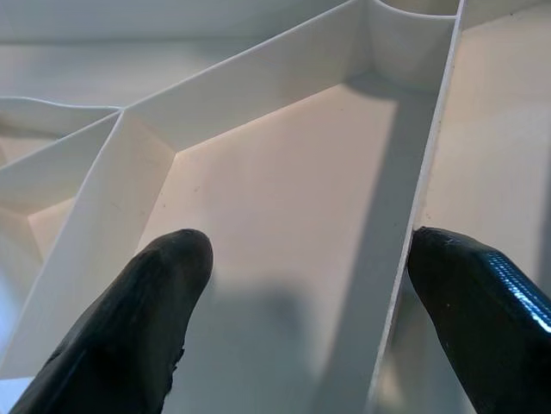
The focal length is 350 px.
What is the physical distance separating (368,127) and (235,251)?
0.069 meters

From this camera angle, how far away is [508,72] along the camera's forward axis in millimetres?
122

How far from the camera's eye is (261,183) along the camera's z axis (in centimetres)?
14.2

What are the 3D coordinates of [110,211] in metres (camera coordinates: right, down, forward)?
(-0.069, 0.002, 0.141)

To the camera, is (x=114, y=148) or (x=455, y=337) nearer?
(x=455, y=337)

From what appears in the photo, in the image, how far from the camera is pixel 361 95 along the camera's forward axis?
5.48 inches

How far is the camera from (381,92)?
0.448ft

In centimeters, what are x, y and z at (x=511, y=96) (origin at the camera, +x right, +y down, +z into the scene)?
(7.8, -3.8, 11.8)

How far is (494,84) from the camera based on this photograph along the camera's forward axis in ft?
0.398

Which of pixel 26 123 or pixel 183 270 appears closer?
pixel 183 270

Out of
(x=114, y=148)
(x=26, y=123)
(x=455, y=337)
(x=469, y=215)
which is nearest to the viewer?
(x=455, y=337)

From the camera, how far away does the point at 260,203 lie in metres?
0.137

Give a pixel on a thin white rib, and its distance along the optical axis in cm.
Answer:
(405, 253), 9.2 cm

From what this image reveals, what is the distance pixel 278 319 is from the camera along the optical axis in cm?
11.2

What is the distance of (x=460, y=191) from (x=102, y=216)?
13.2 cm

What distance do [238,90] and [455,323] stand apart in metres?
0.115

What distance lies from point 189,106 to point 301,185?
0.061 m

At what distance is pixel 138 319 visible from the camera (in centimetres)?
6.4
